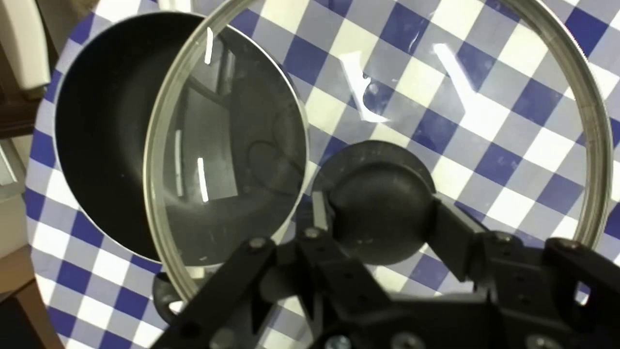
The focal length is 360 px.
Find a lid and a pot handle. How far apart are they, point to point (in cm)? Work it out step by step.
Lid: pixel (433, 76), depth ≈ 40.3 cm
Pot handle: pixel (164, 292), depth ≈ 39.4 cm
Offset across the image ≈ 38.6 cm
Depth offset = 40.3 − 39.4 = 0.9 cm
Total distance = √(offset across the image² + depth offset²) = √(38.6² + 0.9²) = 38.6 cm
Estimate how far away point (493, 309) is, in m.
0.087
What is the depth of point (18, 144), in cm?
119.1
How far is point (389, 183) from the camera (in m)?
0.154
